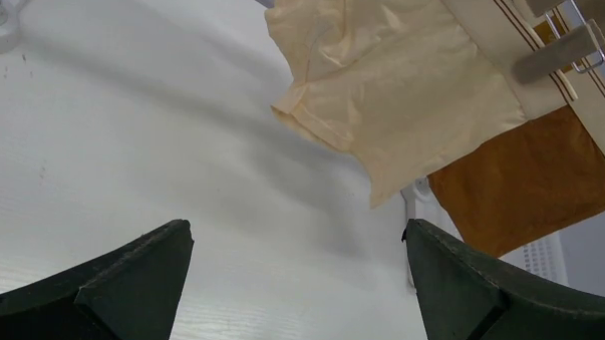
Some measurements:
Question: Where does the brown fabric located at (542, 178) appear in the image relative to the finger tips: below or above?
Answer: The brown fabric located at (542, 178) appears above the finger tips in the image.

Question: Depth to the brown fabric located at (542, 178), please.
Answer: It's about 41.0 centimeters away.

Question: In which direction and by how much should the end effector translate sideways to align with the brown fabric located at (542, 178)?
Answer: 24.7 centimeters to the right or so.

